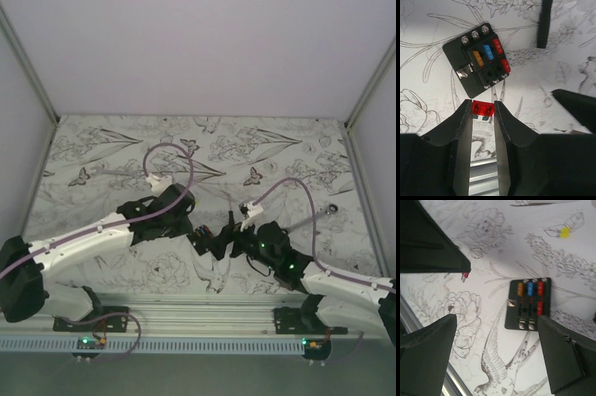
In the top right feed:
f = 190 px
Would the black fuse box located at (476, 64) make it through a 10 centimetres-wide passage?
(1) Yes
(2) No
(1)
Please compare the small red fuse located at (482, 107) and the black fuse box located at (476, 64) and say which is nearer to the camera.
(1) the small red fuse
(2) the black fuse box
(1)
